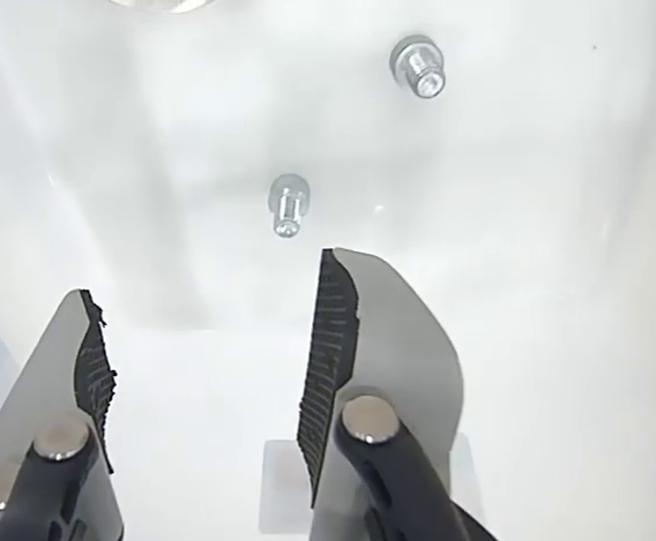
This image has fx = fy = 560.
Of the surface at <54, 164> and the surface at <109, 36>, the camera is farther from the surface at <54, 164>.
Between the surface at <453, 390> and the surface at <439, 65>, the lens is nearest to the surface at <453, 390>.
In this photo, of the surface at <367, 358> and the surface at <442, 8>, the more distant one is the surface at <442, 8>.
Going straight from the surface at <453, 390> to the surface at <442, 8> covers 3.8 in.
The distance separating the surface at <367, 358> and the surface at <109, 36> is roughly 4.3 in.
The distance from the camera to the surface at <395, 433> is 3.4 in.
